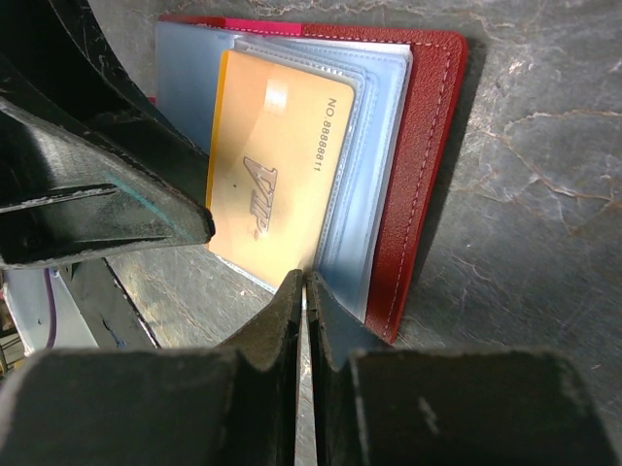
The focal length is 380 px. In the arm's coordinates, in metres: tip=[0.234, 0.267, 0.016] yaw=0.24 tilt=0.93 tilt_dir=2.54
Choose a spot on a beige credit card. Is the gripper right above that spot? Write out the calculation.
Beige credit card: pixel (282, 116)
Spot straight below the gripper: (319, 272)
Error right in the picture ≈ -0.002 m
Error up in the picture ≈ 0.061 m
Picture right, in the arm's axes = (cos(yaw), sin(yaw)) = (cos(0.24), sin(0.24)) = (0.971, 0.238)
Picture up, in the arm's axes = (-sin(yaw), cos(yaw)) = (-0.238, 0.971)
Move = error right × picture right + error up × picture up = -0.002 × (0.971, 0.238) + 0.061 × (-0.238, 0.971) = (-0.016, 0.059) m
Goal = tip + move = (0.234, 0.267) + (-0.016, 0.059) = (0.218, 0.326) m
Length of the move = √((-0.016)² + 0.059²) = 0.061 m
Lined up (within 0.02 m)? 0.061 ≥ 0.02, so no
